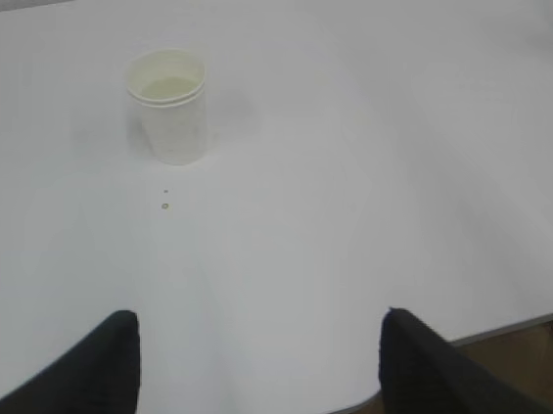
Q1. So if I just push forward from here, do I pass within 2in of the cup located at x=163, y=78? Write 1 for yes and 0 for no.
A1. 0

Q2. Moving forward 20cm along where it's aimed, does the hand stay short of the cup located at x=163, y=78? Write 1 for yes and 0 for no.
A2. 1

